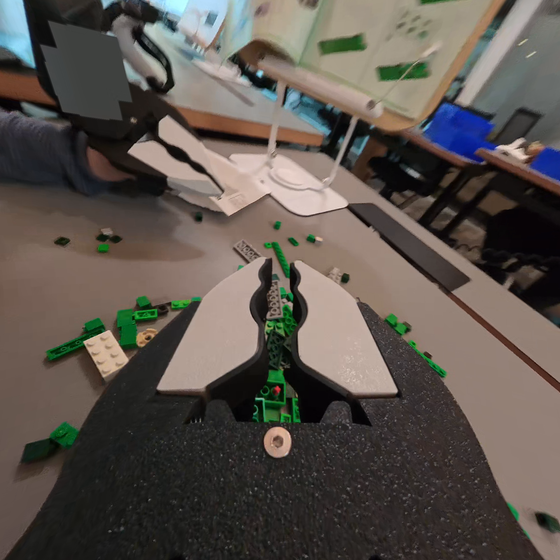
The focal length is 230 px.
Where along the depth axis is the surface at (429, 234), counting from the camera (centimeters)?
Estimated at 51.5 cm.
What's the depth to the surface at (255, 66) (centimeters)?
Depth: 38.7 cm.
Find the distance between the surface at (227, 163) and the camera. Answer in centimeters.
About 40.3 cm.
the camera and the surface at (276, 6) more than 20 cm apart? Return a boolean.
true
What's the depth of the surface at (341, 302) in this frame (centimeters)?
Depth: 9.4 cm.
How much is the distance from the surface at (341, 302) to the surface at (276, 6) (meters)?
Around 0.418 m.
